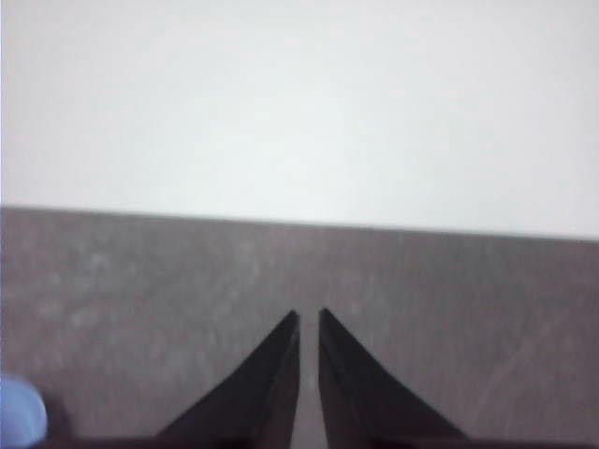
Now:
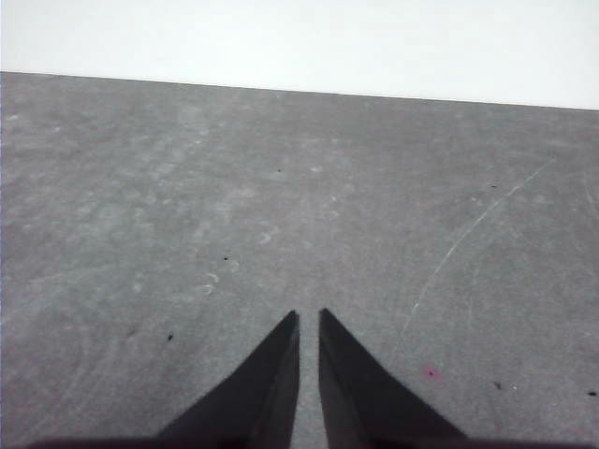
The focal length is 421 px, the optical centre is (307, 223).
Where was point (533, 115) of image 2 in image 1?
[562, 249]
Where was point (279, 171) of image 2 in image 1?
hidden
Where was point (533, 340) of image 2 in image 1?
out of view
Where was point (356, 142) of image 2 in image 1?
[390, 278]
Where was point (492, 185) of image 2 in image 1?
[520, 326]
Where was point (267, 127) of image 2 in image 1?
[310, 262]
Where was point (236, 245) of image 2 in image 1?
hidden
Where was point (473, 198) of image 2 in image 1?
[501, 340]
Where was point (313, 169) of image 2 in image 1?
[351, 306]
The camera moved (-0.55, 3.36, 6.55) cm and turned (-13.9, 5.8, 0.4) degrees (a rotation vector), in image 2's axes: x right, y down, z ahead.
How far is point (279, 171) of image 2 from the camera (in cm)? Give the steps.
Same point in image 1: hidden, so can't triangulate
Estimated depth ≈ 46.3 cm
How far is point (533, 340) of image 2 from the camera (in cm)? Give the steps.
Same point in image 1: out of view, so can't triangulate
Estimated depth ≈ 27.4 cm
